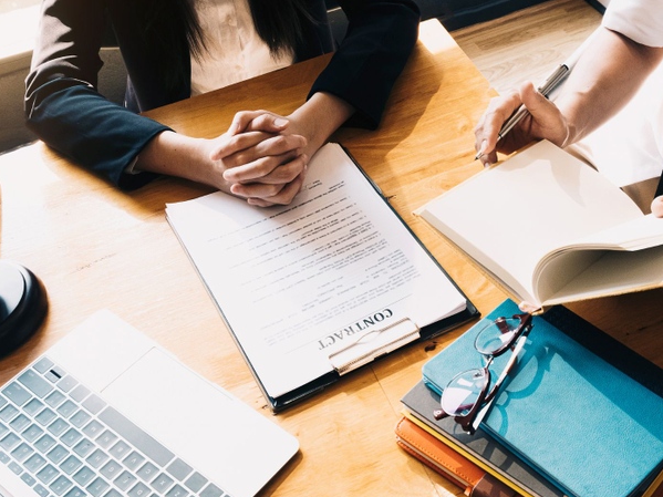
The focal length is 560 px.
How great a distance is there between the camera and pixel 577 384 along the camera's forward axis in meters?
0.57

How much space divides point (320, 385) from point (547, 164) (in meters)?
0.41

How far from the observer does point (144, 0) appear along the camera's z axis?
108 cm

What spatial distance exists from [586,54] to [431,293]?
617 millimetres

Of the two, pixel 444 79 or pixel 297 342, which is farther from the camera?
pixel 444 79

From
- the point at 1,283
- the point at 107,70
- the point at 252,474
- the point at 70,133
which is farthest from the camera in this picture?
the point at 107,70

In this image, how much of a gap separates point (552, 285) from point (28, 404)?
0.60 meters

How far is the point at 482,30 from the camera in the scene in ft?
8.25

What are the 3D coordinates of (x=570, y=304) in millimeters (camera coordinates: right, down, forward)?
(297, 70, 720)

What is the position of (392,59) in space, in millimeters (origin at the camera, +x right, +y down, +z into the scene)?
(108, -338, 1012)

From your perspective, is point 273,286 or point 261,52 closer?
point 273,286

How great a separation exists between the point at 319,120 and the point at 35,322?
524 mm

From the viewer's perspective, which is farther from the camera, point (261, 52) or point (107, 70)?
point (107, 70)

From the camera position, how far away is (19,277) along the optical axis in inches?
29.3

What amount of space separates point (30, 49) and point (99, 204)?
1174mm

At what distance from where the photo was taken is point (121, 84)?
74.6 inches

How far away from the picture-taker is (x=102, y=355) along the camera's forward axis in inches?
26.9

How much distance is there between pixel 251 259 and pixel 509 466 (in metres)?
0.41

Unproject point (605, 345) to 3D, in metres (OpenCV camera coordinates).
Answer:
(0.29, 0.10, 0.61)

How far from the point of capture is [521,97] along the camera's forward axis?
2.66ft

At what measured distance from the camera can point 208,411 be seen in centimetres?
64

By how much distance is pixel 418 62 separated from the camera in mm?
1072

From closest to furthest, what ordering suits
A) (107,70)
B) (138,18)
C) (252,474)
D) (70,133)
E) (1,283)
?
(252,474)
(1,283)
(70,133)
(138,18)
(107,70)
